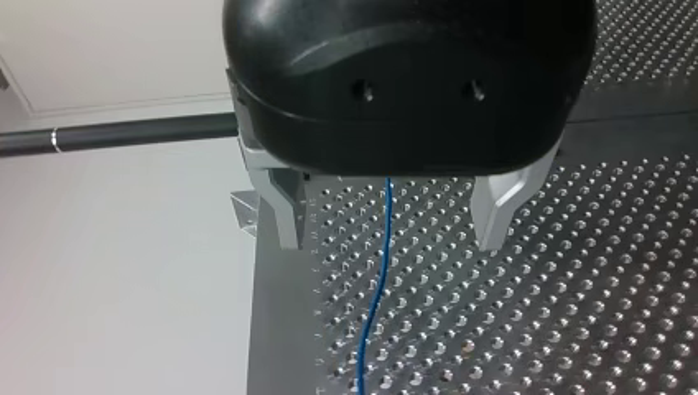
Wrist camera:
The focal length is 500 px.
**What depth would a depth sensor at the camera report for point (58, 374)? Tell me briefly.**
Approximately 1152 millimetres.

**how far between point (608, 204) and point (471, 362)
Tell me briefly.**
~202 millimetres

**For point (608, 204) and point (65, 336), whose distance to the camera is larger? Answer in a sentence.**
My answer is point (65, 336).

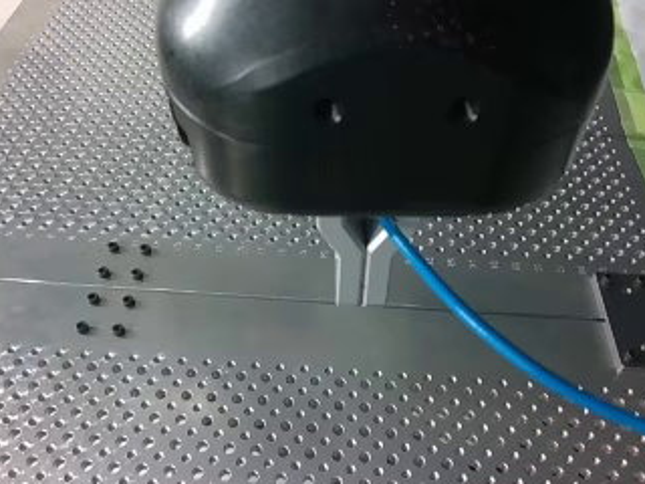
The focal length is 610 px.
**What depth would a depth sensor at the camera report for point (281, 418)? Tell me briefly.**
Approximately 465 millimetres.

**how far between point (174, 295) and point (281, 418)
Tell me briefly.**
~152 millimetres

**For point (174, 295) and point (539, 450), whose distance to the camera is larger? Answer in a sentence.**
My answer is point (174, 295).

